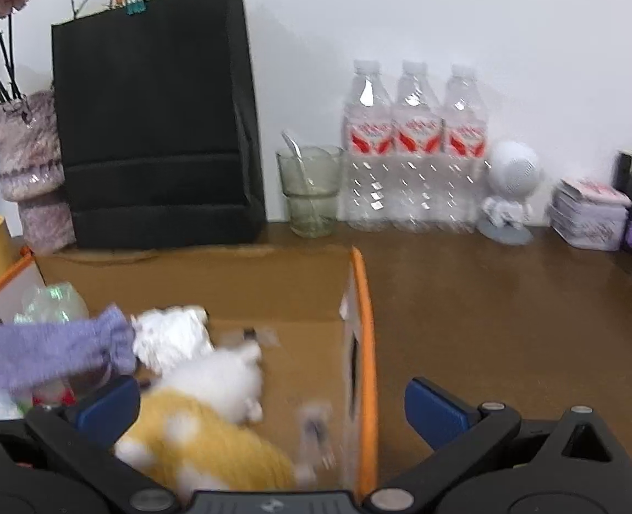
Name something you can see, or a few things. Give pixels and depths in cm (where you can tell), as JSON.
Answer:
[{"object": "white-and-yellow plush toy", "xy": [213, 415], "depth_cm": 20.4}, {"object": "black paper bag", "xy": [158, 123], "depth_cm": 43.6}, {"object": "glass", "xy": [312, 189]}, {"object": "orange-edged cardboard box", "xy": [364, 327], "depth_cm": 24.0}, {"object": "purple cloth pouch", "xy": [48, 354], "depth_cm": 25.0}]

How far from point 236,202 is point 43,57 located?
42.7 cm

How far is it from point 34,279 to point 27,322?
3.71 inches

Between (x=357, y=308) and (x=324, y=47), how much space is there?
381 mm

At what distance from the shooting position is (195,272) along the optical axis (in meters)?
0.352

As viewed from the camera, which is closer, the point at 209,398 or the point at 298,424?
the point at 209,398

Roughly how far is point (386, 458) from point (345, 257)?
0.544 feet

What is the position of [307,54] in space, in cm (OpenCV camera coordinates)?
(-0.6, -27.0, 50.1)

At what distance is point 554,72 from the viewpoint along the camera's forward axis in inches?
18.85

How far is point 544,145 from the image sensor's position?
53.0 centimetres

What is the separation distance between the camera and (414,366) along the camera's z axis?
0.313 meters

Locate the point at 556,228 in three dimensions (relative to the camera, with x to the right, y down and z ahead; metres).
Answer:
(0.375, -0.049, 0.558)

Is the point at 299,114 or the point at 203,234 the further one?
the point at 299,114

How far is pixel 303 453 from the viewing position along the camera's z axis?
0.238 m

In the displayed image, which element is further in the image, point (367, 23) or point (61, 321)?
point (367, 23)

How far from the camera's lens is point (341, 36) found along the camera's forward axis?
19.16 inches

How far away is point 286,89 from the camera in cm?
52.4

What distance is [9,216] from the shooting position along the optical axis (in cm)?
61.7
